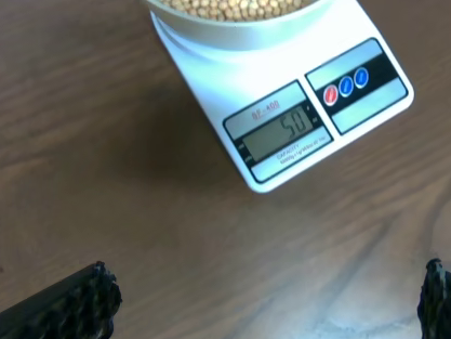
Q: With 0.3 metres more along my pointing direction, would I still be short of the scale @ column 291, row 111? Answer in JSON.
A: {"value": false}
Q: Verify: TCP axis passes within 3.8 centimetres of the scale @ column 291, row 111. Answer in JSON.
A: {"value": true}
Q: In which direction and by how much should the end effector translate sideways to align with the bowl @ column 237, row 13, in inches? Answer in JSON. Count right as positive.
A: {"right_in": -1.0}
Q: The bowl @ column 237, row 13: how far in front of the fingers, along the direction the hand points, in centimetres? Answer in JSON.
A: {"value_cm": 20.0}
